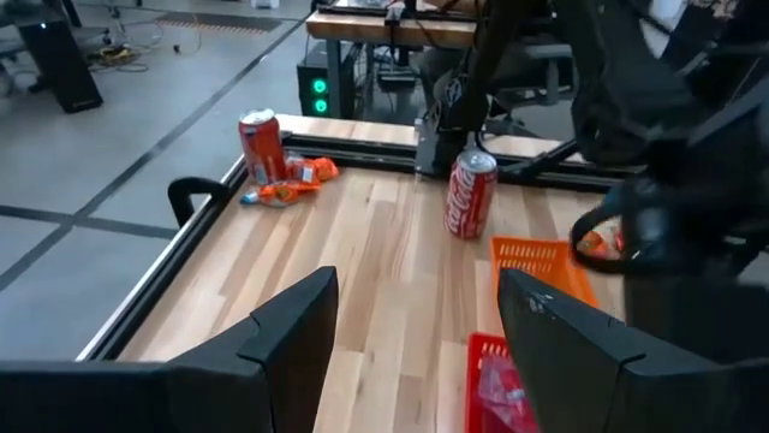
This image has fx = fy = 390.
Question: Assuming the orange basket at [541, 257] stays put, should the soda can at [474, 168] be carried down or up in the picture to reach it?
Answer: Down

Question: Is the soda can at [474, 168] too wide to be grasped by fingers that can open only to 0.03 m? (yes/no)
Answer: Yes

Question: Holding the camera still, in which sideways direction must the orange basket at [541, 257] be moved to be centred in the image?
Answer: Left

